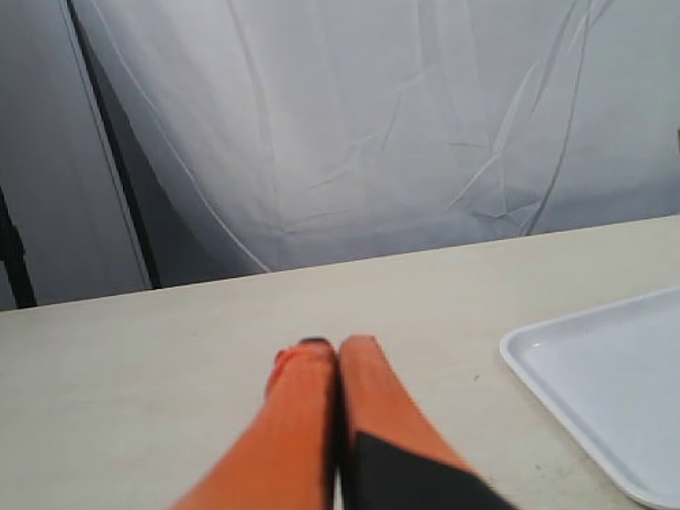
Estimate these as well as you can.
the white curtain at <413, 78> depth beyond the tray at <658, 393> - 24.3 centimeters.
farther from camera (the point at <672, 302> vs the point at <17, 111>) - The point at <17, 111>.
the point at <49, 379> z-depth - 60.3 centimeters.
